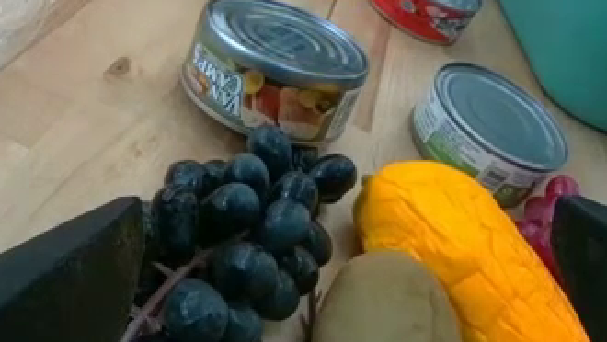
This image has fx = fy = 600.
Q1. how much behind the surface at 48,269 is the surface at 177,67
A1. 216 millimeters

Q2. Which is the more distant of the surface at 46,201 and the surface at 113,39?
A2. The surface at 113,39

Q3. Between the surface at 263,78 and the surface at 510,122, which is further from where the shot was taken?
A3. The surface at 510,122

